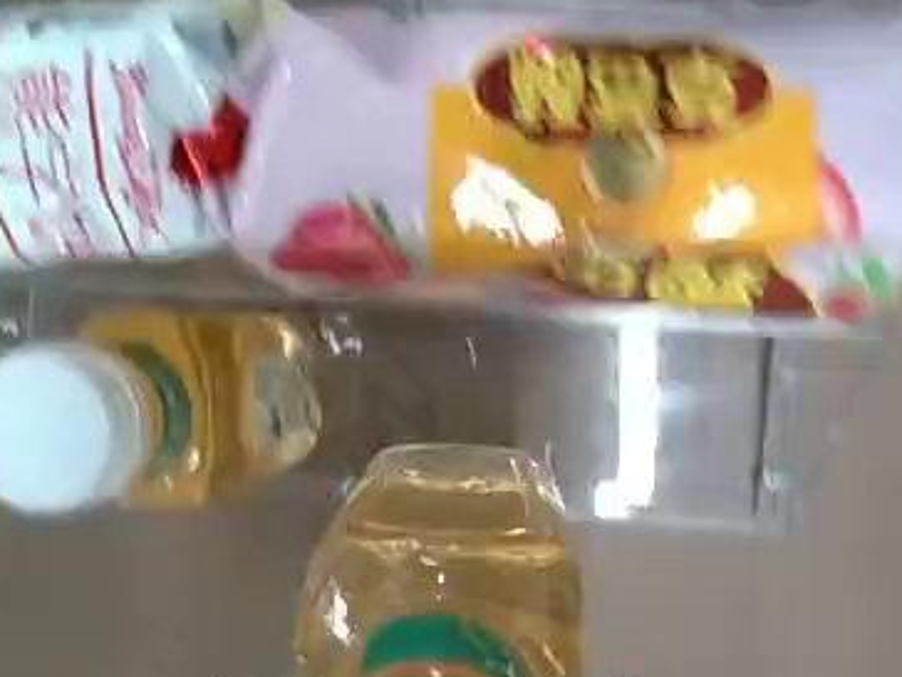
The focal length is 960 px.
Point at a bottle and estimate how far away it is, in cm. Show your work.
Location: (169, 405)
Edge pixels: (133, 309), (145, 507)
Span in the image = √((145 − 133)² + (507 − 309)²) = 198 px
Actual span ≈ 5.8 cm
Distance from the camera = focal length × actual span ÷ span in the image = 960 × 5.8 ÷ 198 = 28.1 cm
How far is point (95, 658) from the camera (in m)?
0.401
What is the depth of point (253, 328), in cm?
30.6
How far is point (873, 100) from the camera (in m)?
0.199
